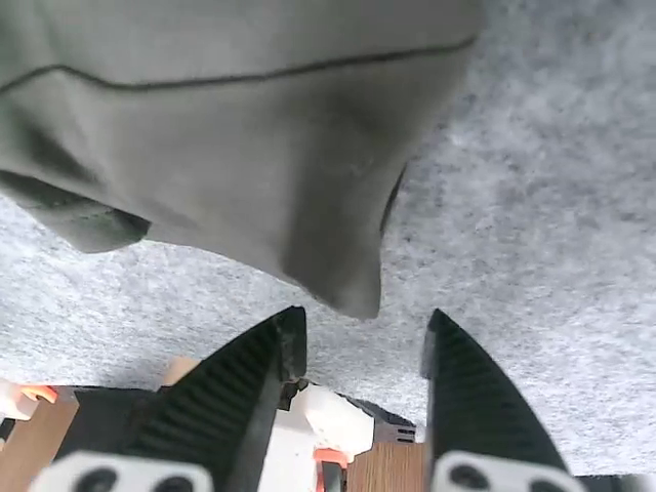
### Give an estimate of the distance between the surface at <391, 43> and the green shirt @ <338, 256>.
1. 3.4 centimetres
2. 6.2 centimetres
2. 6.2 centimetres

### Could you work out the distance between the surface at <542, 395> and the surface at <312, 397>?
1. 10.7 centimetres
2. 17.0 centimetres
1. 10.7 centimetres

### Range to the green shirt @ <338, 256>?
1. 13.6 centimetres
2. 25.9 centimetres
3. 3.7 centimetres
4. 7.1 centimetres
1. 13.6 centimetres

### which is nearer, the surface at <542, 395> or the surface at <391, 43>
1. the surface at <391, 43>
2. the surface at <542, 395>
1. the surface at <391, 43>

### Does the gap between the lens and the surface at <198, 395> exceed 4 centimetres?
1. No
2. Yes
2. Yes

### If I'm looking through this camera, how far away is the surface at <252, 99>?
1. 10.1 centimetres
2. 14.5 centimetres
1. 10.1 centimetres

